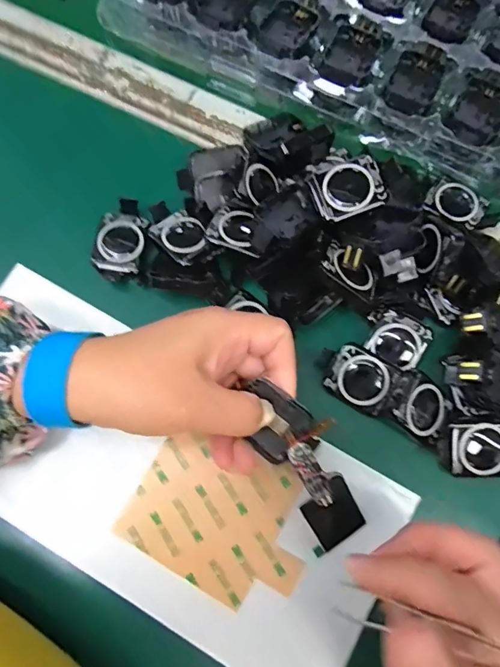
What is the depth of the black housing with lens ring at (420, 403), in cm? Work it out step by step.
Endpoints: (432, 381), (406, 432)
Real size ≈ 3.2 cm
Size in pixels = sqrt((432 - 406)^2 + (432 - 381)^2) = 57 px
Focal length ≈ 460 px
Distance from the camera = focal length * real size / size in pixels = 460 * 3.2 / 57 = 25.8 cm
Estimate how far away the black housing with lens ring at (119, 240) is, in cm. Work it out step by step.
Endpoints: (132, 199), (112, 282)
Real size ≈ 5.5 cm
Size in pixels = sqrt((132 - 112)^2 + (282 - 199)^2) = 85 px
Distance from the camera = focal length * real size / size in pixels = 460 * 5.5 / 85 = 29.8 cm
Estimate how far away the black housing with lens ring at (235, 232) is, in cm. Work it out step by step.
Endpoints: (206, 237), (259, 255)
Real size ≈ 3.4 cm
Size in pixels = sqrt((259 - 206)^2 + (255 - 237)^2) = 56 px
Distance from the camera = focal length * real size / size in pixels = 460 * 3.4 / 56 = 27.9 cm
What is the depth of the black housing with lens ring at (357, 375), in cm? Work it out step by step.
Endpoints: (326, 360), (391, 401)
Real size ≈ 4.5 cm
Size in pixels = sqrt((391 - 326)^2 + (401 - 360)^2) = 77 px
Distance from the camera = focal length * real size / size in pixels = 460 * 4.5 / 77 = 26.9 cm
